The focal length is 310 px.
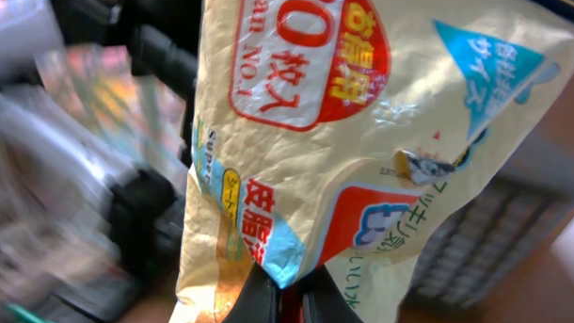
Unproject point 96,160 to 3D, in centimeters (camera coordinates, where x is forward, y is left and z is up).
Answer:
(38.9, 24.7, 0.1)

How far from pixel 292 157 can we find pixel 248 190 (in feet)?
0.04

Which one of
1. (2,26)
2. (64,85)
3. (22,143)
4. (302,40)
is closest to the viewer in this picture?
(302,40)

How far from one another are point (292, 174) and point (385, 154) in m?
0.02

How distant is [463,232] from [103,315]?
1.555ft

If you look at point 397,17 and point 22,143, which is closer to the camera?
point 397,17

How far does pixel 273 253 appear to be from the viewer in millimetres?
70

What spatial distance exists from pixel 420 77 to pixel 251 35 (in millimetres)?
40

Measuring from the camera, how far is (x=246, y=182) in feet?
0.24

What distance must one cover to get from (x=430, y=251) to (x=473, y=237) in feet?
0.19

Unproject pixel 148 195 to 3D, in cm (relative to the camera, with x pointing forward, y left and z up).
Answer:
(38.7, 17.8, -4.3)

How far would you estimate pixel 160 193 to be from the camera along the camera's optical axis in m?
0.40

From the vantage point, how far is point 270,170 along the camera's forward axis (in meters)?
0.07

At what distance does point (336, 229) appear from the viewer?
0.07 meters

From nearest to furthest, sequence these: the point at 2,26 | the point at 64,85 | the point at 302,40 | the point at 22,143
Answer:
the point at 302,40
the point at 2,26
the point at 22,143
the point at 64,85

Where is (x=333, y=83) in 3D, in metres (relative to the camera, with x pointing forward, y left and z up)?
(0.068, -0.010, 0.017)

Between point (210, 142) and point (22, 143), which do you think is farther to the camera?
point (22, 143)

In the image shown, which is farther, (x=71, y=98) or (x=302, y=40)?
(x=71, y=98)

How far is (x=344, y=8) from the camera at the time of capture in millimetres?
67

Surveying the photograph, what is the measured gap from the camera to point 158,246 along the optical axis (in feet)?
1.56

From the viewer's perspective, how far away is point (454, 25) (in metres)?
0.07

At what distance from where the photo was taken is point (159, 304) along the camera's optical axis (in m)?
0.43
